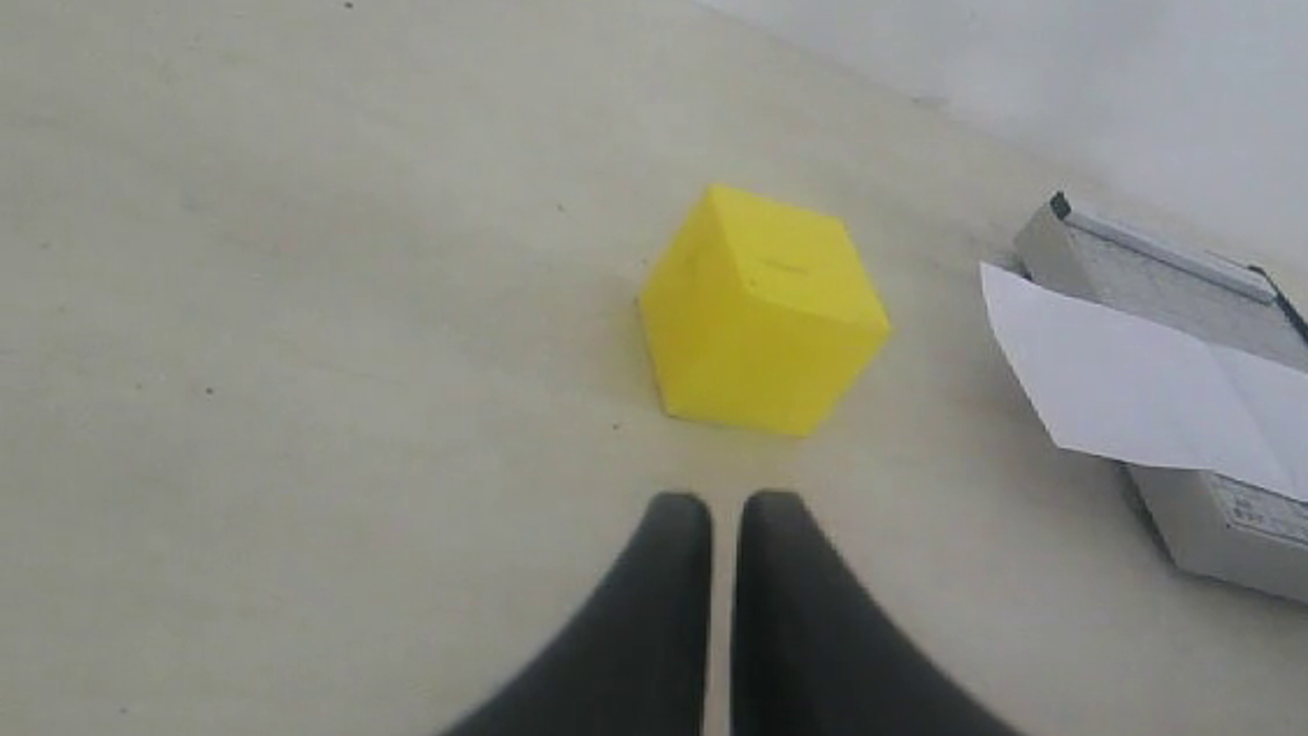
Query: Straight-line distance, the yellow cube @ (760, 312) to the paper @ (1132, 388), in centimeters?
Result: roughly 22.4 cm
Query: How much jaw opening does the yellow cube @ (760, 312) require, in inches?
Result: I'd estimate 3.5 in.
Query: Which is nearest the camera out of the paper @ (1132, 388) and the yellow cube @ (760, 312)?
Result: The yellow cube is the nearer one.
